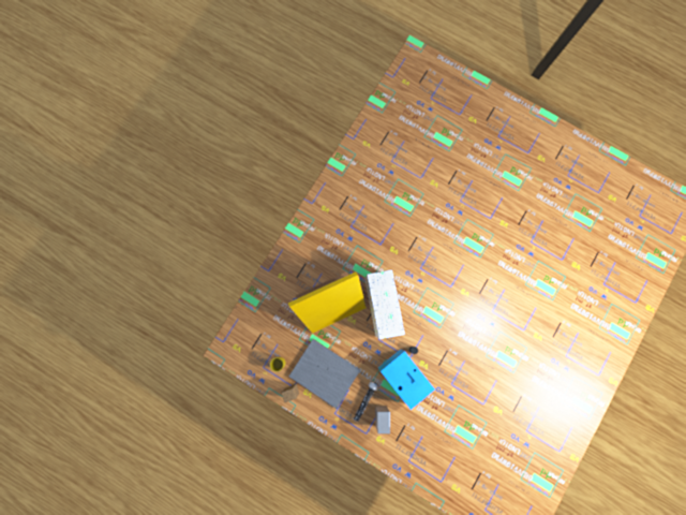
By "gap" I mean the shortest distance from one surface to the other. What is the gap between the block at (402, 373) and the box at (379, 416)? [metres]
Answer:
0.039
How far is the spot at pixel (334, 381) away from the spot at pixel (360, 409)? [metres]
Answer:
0.088
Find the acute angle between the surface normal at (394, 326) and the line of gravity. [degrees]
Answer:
0
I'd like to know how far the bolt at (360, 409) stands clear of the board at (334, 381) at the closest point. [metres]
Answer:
0.033
